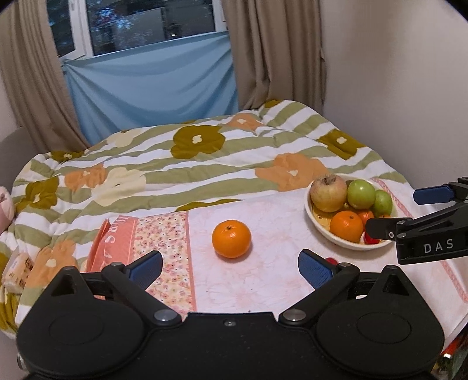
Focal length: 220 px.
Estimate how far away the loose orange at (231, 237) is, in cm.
33.0
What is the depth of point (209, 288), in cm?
29.9
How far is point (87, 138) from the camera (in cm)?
127.9
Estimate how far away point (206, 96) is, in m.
1.38
